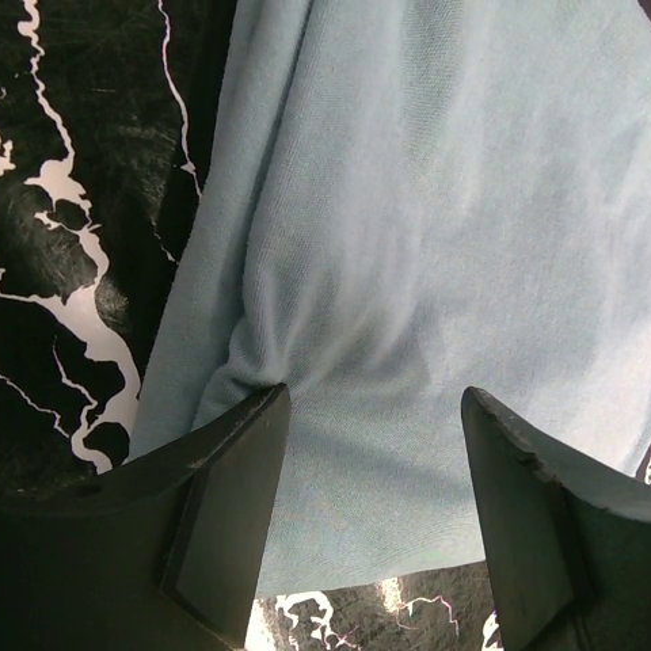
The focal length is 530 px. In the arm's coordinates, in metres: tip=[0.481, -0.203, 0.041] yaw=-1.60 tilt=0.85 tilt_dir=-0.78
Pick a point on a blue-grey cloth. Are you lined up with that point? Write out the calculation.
Blue-grey cloth: at (494, 195)
Going straight down, the gripper lands at: (346, 385)
Error right in the image ≈ 0.054 m
Error up in the image ≈ 0.055 m
Image right, in the arm's axes = (cos(yaw), sin(yaw)) = (cos(-1.60), sin(-1.60)) = (-0.029, -1.000)
Image up, in the arm's axes = (-sin(yaw), cos(yaw)) = (1.000, -0.029)
Move = error right * image right + error up * image up = 0.054 * (-0.029, -1.000) + 0.055 * (1.000, -0.029) = (0.053, -0.056) m
Target = tip + move = (0.481, -0.203) + (0.053, -0.056) = (0.534, -0.259) m
Distance to move = sqrt(0.053^2 + (-0.056)^2) = 0.077 m
Lined up (within 0.02 m)? 0.077 >= 0.02, so no
